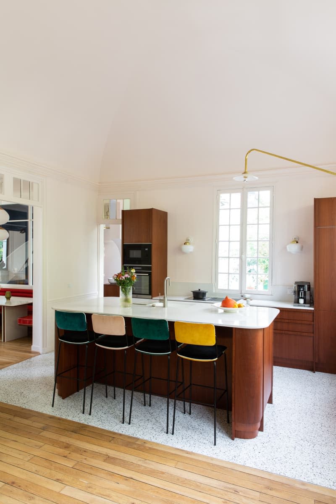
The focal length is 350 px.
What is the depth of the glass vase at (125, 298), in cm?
385.7
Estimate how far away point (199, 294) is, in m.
5.766
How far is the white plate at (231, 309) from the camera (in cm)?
355.9
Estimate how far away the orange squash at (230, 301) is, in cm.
359.4
